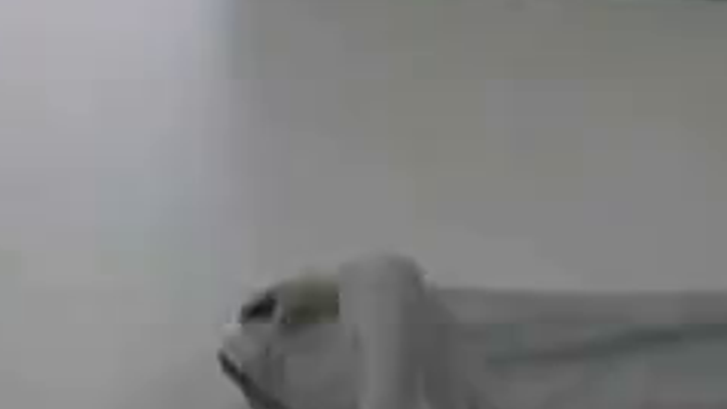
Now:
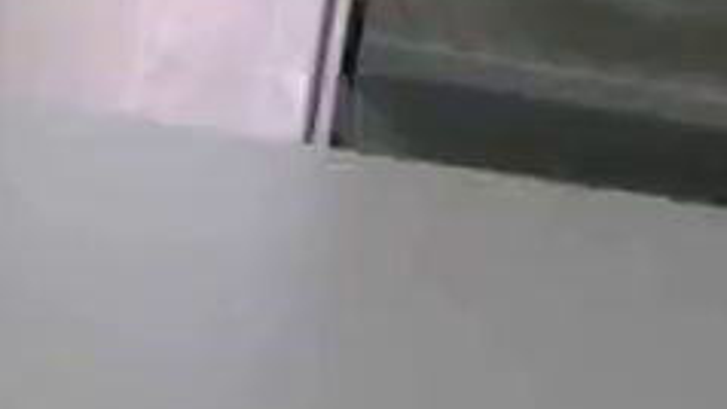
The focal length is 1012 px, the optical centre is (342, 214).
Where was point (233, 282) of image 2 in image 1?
[41, 59]
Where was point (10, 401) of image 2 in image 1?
out of view
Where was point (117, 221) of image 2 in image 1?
out of view
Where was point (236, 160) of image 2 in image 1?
out of view
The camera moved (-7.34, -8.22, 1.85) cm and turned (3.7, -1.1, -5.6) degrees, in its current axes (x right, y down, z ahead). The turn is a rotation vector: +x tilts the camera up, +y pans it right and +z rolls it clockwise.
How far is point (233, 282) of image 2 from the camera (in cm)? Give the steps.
Same point in image 1: (41, 59)
Lens distortion: small
With the camera's turn undone = (41, 59) rotated by (-3.7, 1.1, 5.6) degrees = (78, 99)
Parallax in y = 99 - 282 = -183 px
Pixels from centre = 99 - 214 = -115 px
Depth = (focal length * move down - pixels from centre * move ahead) / parallax = (1012 * (-8.22) - (-115) * 1.85) / (-183) = (-8318.64 - (-212.75)) / (-183) = -8105.89 / (-183) = 44.3 cm
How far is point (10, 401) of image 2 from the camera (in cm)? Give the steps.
Same point in image 1: out of view, so can't triangulate
Depth ~ 33.9 cm
